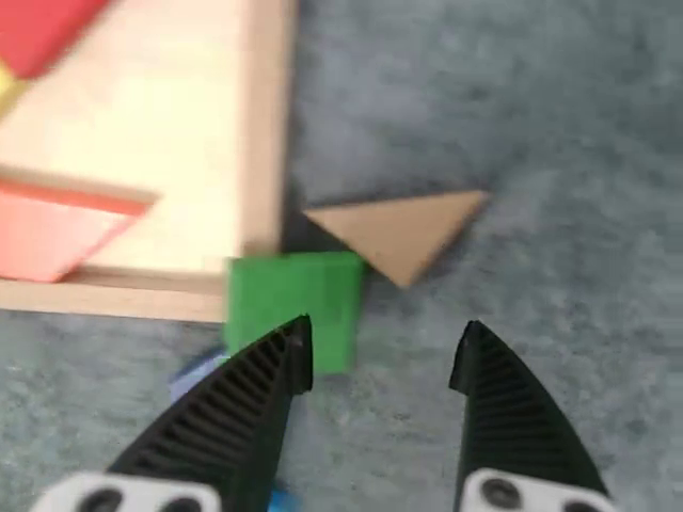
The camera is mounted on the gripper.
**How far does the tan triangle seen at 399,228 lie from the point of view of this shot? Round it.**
It's 0.14 m away.

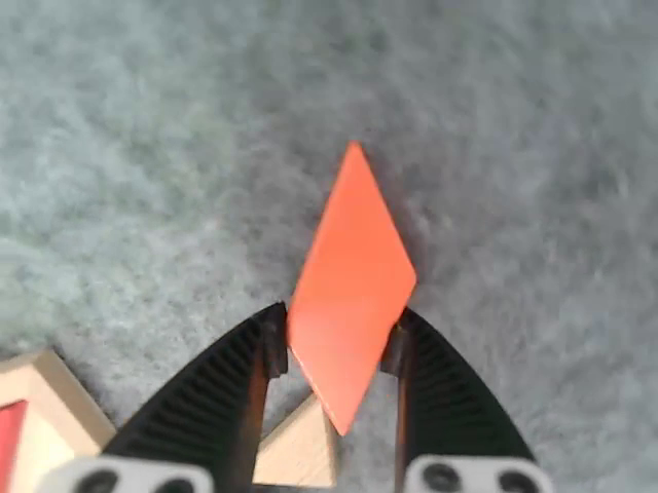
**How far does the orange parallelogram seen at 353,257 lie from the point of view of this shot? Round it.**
It's 0.11 m away.

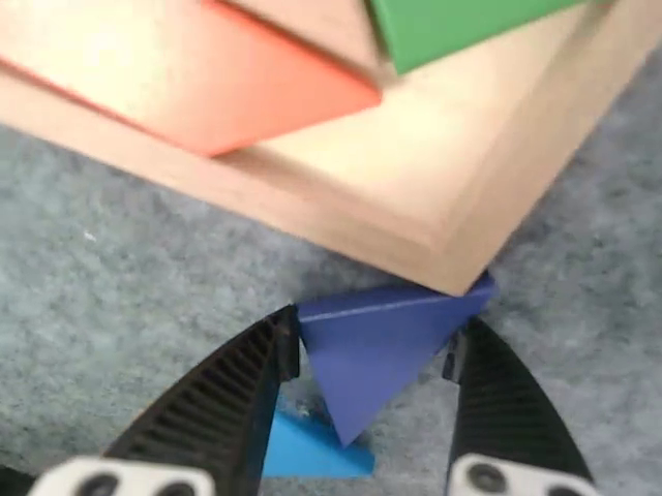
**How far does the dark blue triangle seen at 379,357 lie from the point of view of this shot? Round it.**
It's 0.12 m away.

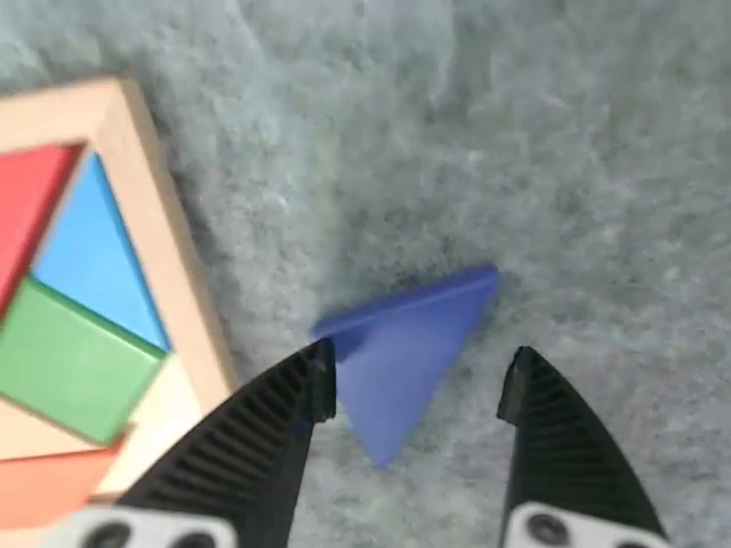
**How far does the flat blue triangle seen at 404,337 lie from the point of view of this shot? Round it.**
It's 0.13 m away.

